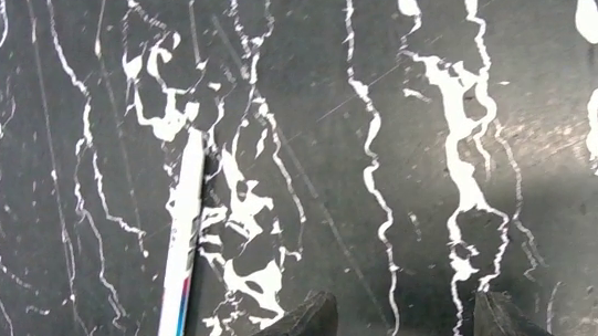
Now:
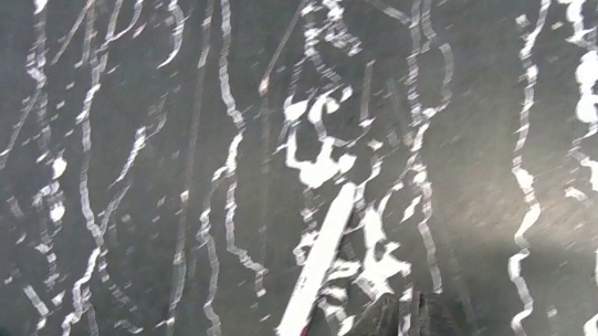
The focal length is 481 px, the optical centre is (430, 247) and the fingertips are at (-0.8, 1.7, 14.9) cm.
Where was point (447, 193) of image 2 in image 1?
[291, 120]
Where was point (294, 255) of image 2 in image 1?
[167, 211]
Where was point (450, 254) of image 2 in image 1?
[305, 181]
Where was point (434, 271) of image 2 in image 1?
[295, 200]
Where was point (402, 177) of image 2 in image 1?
[247, 112]
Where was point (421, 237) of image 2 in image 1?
[278, 168]
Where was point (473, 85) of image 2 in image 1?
[293, 3]
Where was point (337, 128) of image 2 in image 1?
[176, 77]
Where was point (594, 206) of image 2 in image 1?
[433, 101]
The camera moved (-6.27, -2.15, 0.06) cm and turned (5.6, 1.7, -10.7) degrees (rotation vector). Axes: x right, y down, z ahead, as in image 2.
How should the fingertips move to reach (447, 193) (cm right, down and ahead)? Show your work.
Same point in image 1: (291, 120)
Lens distortion: small
With the camera's turn undone = (291, 120) rotated by (-5.6, -1.7, 10.7) degrees = (300, 144)
Disparity in x = 300 - 447 = -147 px
Pixels from centre = 300 - 430 = -130 px
Depth = (focal length * move right - pixels from centre * move ahead) / disparity = (481 * (-6.27) - (-130) * 0.06) / (-147) = (-3015.87 - (-7.8)) / (-147) = -3008.07 / (-147) = 20.5 cm
Right of the camera = (x - centre x) * depth / focal length = (447 - 430) * 20.5 / 481 = 0.7 cm
Down from the camera = (y - centre y) * depth / focal length = (193 - 247) * 20.5 / 481 = -2.3 cm
From the fingertips = (right, down, depth) - fingertips = (0.7, -2.3, 20.5) - (-0.8, 1.7, 14.9) = (1.5, -4.0, 5.6) cm
Between the fingers? no
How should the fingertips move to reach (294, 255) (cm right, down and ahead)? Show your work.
Same point in image 1: (167, 211)
Lens distortion: small
With the camera's turn undone = (167, 211) rotated by (-5.6, -1.7, 10.7) degrees = (157, 208)
Disparity in x = 157 - 294 = -137 px
Pixels from centre = 157 - 430 = -273 px
Depth = (focal length * move right - pixels from centre * move ahead) / disparity = (481 * (-6.27) - (-273) * 0.06) / (-137) = (-3015.87 - (-16.38)) / (-137) = -2999.49 / (-137) = 21.9 cm
Right of the camera = (x - centre x) * depth / focal length = (294 - 430) * 21.9 / 481 = -6.2 cm
Down from the camera = (y - centre y) * depth / focal length = (255 - 247) * 21.9 / 481 = 0.4 cm
From the fingertips = (right, down, depth) - fingertips = (-6.2, 0.4, 21.9) - (-0.8, 1.7, 14.9) = (-5.4, -1.3, 7.0) cm
Between the fingers? no
